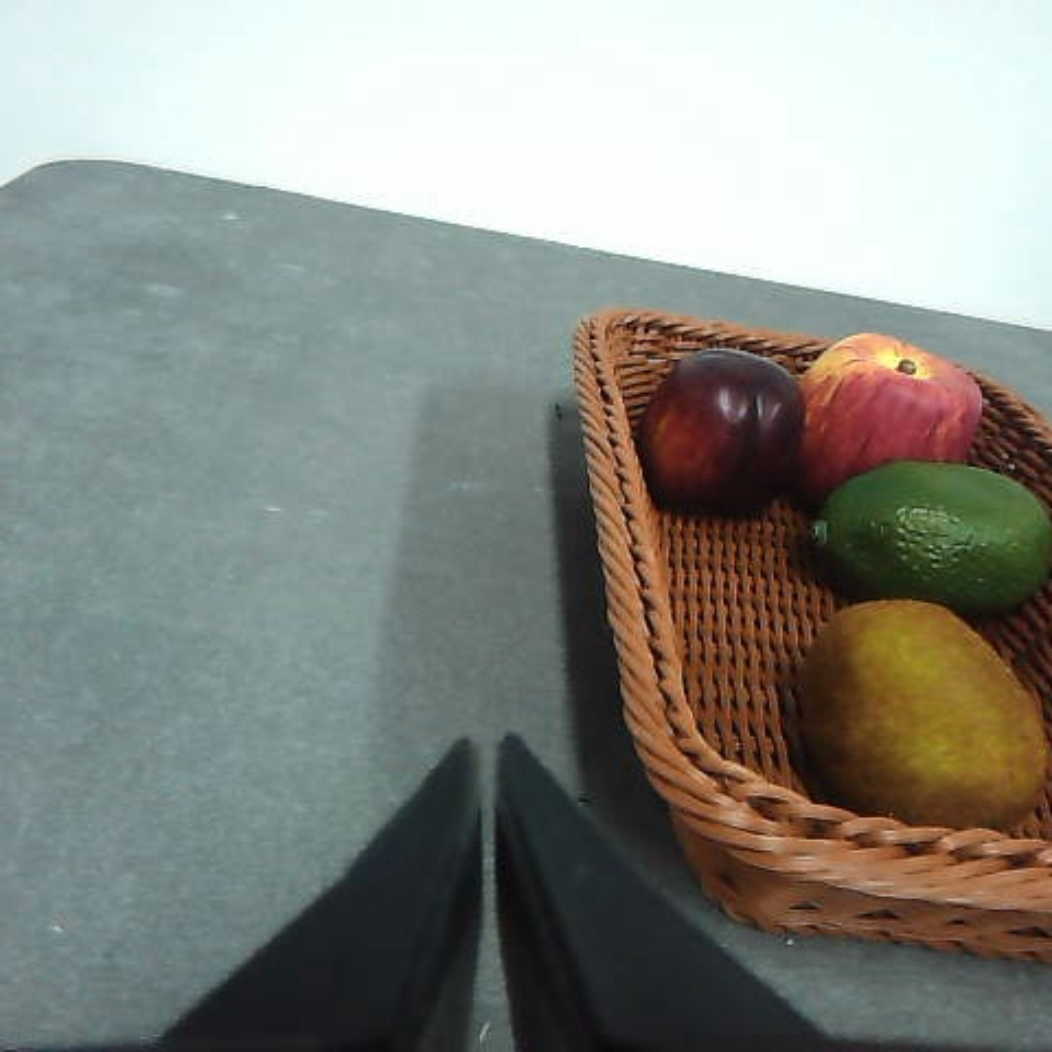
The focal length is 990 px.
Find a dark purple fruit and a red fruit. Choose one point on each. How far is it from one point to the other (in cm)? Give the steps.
Dark purple fruit: at (719, 428), depth ≈ 37.2 cm
Red fruit: at (890, 404), depth ≈ 38.0 cm
Difference across the image ≈ 6.7 cm
Depth difference = 38.0 - 37.2 = 0.8 cm
Total distance = sqrt(difference across the image^2 + depth difference^2) = sqrt(6.7^2 + 0.8^2) = 6.7 cm
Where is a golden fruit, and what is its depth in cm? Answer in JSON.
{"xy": [923, 711], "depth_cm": 25.8}
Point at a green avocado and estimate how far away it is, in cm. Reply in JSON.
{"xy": [934, 533], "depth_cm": 33.9}
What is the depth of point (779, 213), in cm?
70.8
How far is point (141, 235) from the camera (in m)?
0.580
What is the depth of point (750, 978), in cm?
7.3
